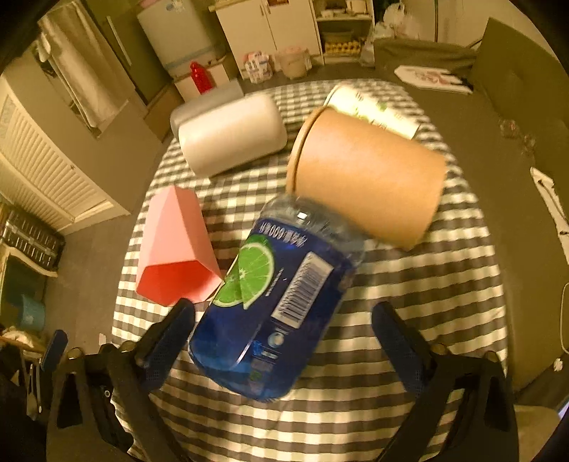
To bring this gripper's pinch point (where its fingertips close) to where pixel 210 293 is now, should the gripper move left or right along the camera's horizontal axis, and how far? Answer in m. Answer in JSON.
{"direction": "left", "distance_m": 0.061}

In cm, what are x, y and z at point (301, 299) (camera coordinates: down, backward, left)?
(2.8, -9.7, -0.7)

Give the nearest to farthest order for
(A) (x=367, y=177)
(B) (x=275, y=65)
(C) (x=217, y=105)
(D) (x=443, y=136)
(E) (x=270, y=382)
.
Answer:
(E) (x=270, y=382)
(A) (x=367, y=177)
(C) (x=217, y=105)
(D) (x=443, y=136)
(B) (x=275, y=65)

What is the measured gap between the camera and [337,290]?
0.11 metres

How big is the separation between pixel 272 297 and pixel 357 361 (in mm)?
83

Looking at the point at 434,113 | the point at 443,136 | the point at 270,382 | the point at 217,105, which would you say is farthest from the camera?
the point at 434,113

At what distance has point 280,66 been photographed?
4.423ft

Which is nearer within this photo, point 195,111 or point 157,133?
point 195,111

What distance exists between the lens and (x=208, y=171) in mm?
207

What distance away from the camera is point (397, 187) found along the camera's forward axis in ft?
0.34

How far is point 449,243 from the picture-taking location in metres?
0.14

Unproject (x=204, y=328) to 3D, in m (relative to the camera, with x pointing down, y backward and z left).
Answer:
(0.045, -0.099, 0.040)

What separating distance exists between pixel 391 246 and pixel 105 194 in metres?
1.27

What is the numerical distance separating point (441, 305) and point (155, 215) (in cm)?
22.9

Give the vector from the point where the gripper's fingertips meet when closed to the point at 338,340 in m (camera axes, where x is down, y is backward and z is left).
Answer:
(0.033, -0.006, -0.035)

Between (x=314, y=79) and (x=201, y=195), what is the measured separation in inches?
59.10

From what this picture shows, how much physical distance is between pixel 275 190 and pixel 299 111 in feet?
0.46

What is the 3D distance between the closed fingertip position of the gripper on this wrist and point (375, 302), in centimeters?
6.4

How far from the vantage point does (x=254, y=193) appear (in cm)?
20.9

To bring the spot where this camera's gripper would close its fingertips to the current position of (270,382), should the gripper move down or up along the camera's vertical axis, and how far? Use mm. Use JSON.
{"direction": "down", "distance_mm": 31}

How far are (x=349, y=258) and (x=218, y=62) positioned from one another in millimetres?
1893

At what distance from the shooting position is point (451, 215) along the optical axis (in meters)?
0.15

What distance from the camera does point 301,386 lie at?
0.13 m

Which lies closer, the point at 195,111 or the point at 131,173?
the point at 195,111

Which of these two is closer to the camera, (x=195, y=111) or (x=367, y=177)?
(x=367, y=177)

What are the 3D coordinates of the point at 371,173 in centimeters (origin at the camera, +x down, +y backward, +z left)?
(-3.5, -10.7, -4.6)

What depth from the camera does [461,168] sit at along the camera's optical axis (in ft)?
1.28
